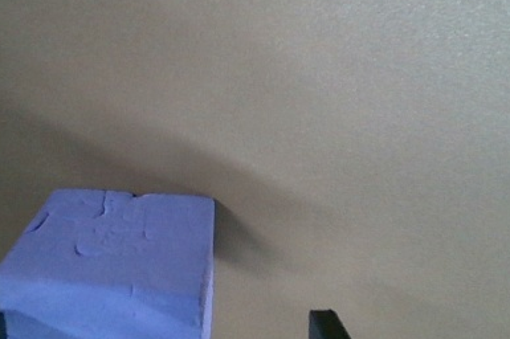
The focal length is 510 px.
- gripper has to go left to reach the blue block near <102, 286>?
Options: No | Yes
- Yes
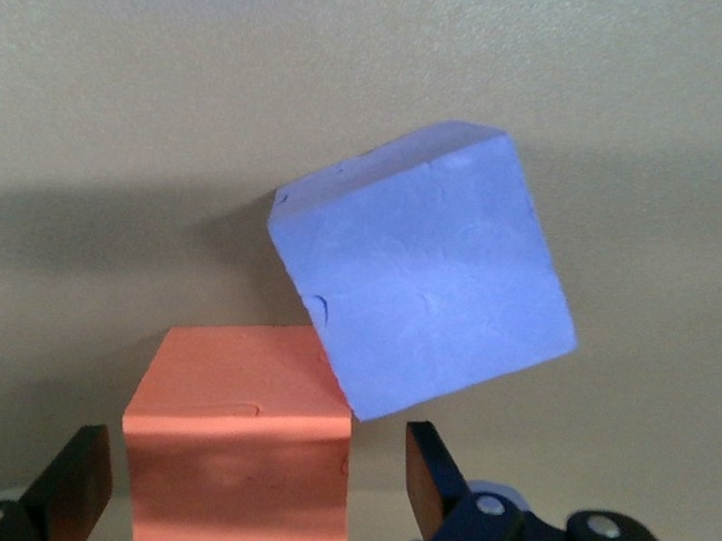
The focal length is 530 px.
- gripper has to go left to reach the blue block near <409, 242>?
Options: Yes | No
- No
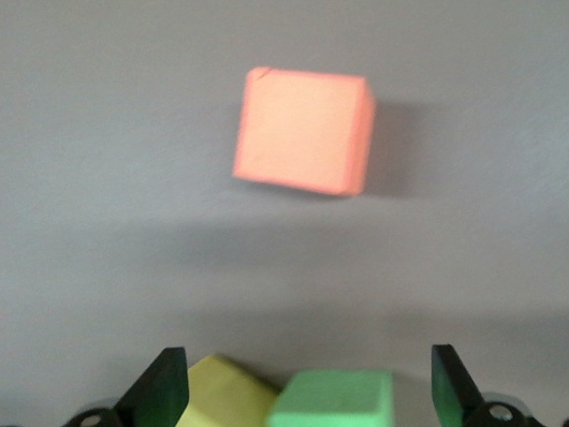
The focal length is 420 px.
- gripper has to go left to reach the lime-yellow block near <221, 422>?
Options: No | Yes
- Yes
